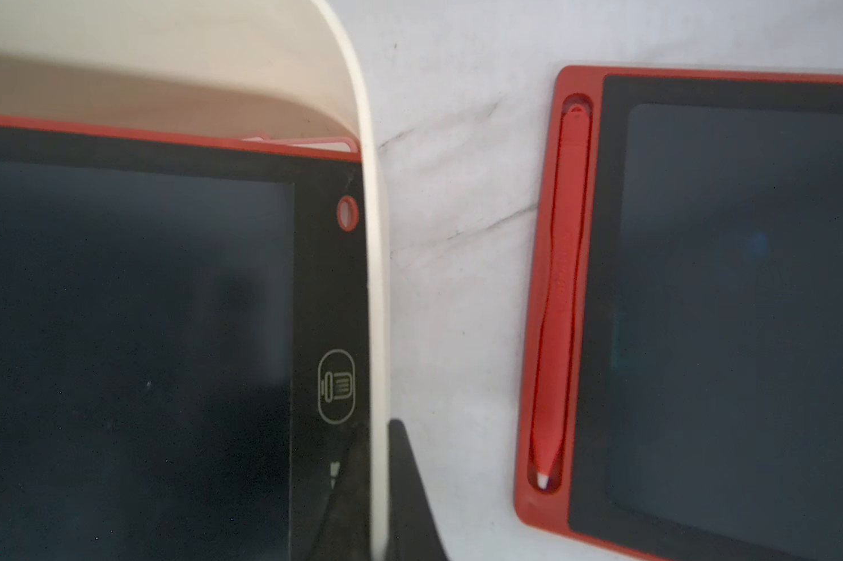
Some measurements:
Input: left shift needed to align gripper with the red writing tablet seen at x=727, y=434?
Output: No
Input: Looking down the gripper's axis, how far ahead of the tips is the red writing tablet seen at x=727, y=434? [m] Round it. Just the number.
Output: 0.01
